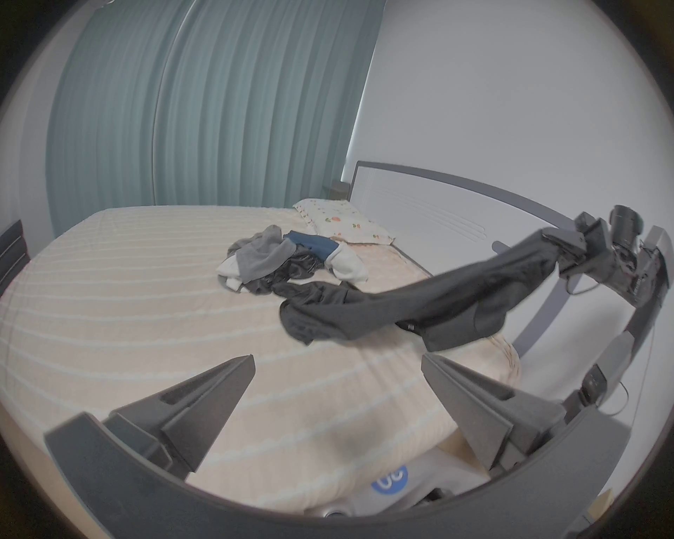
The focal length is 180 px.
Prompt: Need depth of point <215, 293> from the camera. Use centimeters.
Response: 42.9 centimeters.

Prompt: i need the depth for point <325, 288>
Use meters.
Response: 0.473 meters.

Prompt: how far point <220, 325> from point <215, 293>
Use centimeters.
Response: 11.6 centimeters.

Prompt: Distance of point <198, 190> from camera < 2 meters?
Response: Yes.

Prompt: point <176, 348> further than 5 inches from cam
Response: Yes.

